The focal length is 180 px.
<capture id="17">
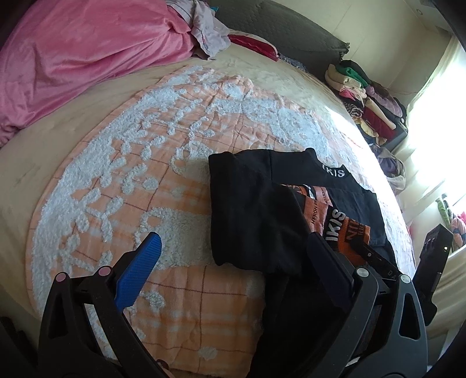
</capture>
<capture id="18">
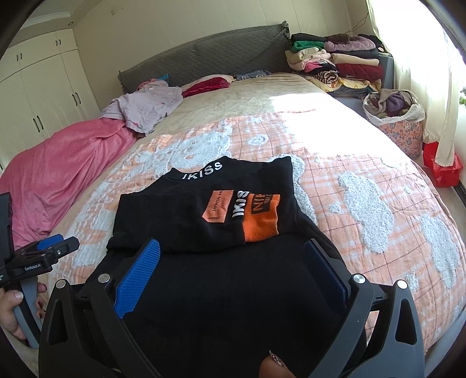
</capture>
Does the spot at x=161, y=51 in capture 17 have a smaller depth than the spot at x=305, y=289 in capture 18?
nope

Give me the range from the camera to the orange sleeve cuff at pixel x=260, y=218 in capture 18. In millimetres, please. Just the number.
262

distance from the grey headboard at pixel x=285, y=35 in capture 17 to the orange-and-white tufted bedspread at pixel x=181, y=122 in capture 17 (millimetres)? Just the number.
1922

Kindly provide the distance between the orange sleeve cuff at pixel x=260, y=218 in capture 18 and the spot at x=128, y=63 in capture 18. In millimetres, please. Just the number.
2717

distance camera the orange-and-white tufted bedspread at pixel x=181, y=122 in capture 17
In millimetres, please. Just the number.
296

